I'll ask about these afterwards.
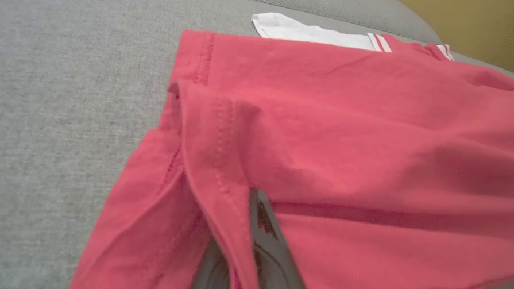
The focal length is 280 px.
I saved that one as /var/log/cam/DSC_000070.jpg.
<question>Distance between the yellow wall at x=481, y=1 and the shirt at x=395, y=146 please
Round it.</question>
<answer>~76 cm</answer>
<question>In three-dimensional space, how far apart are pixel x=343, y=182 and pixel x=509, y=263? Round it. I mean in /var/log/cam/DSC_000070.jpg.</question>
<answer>~8 cm</answer>
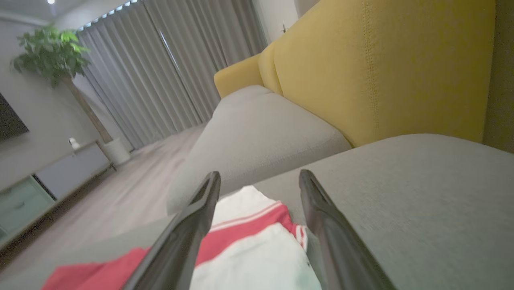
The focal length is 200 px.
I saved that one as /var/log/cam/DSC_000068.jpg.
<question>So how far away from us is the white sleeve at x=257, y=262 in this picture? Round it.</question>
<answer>~19 cm</answer>
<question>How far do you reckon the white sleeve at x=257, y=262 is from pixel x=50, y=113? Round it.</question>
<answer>~345 cm</answer>
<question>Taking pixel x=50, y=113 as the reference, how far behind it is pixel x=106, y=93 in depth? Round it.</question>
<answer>~94 cm</answer>
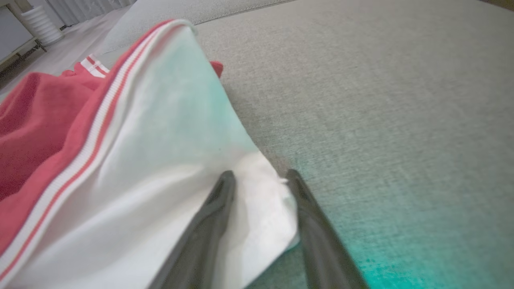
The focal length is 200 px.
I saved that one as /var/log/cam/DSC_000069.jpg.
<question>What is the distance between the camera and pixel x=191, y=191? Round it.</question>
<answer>~9 cm</answer>
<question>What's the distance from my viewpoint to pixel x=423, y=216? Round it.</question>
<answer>~8 cm</answer>
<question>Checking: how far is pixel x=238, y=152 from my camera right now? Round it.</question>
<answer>~10 cm</answer>
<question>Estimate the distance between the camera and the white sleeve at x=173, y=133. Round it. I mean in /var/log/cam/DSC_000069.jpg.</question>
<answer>~9 cm</answer>
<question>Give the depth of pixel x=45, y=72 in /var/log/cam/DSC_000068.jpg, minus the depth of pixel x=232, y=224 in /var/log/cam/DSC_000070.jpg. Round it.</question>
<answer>224 cm</answer>
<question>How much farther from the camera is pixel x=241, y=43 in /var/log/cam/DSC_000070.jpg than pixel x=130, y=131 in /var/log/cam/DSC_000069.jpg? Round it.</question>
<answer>7 cm</answer>
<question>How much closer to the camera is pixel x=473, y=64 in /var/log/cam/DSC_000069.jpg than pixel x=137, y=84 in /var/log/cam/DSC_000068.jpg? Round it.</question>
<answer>318 cm</answer>
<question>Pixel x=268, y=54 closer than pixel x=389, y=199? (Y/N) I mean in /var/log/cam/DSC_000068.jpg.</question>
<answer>N</answer>
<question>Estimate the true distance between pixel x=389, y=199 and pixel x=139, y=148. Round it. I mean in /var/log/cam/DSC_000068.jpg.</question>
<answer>~423 cm</answer>
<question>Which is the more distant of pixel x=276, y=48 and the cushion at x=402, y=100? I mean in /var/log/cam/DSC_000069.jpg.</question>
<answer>pixel x=276, y=48</answer>
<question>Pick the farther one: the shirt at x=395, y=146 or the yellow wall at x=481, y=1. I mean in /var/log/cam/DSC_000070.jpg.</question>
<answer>the yellow wall</answer>
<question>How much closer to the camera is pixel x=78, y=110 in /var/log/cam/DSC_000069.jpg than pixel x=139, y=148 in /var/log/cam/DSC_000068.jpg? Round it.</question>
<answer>361 cm</answer>
